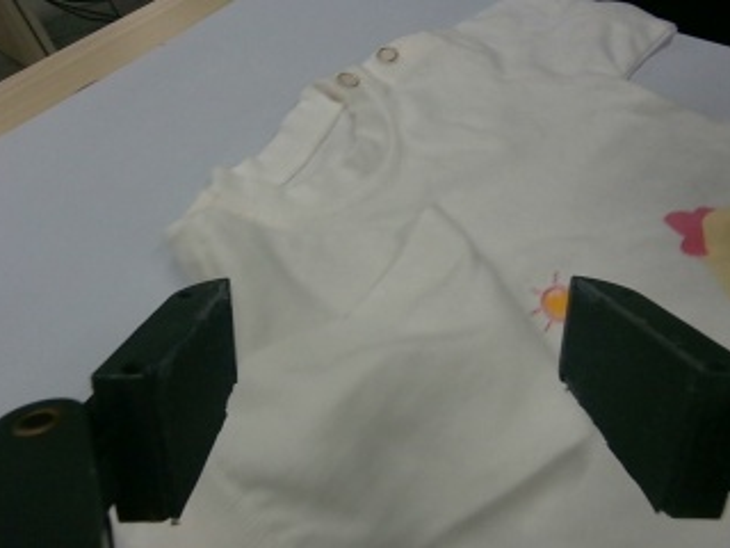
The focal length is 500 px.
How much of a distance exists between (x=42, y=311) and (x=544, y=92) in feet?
0.912

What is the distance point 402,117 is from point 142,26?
0.261m

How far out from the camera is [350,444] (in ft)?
0.573

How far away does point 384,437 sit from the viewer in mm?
175

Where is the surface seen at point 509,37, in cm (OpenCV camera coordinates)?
(9.2, -15.0, 31.5)

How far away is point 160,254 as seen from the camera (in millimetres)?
232

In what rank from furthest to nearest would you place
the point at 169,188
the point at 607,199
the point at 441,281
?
the point at 169,188 > the point at 607,199 > the point at 441,281

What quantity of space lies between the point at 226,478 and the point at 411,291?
10.1 cm

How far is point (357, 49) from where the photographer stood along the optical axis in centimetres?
32.3

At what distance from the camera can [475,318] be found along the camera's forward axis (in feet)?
0.656

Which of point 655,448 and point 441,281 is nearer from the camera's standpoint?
point 655,448

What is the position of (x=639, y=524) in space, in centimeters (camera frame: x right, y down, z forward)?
(8.7, 7.9, 15.6)

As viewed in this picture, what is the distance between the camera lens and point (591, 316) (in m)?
0.096

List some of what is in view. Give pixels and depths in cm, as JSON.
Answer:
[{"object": "sleeve fabric", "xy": [411, 343], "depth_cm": 19.5}]

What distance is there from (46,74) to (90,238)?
0.663 ft

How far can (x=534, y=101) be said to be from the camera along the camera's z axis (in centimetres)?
27.5

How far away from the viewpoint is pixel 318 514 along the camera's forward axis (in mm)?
165
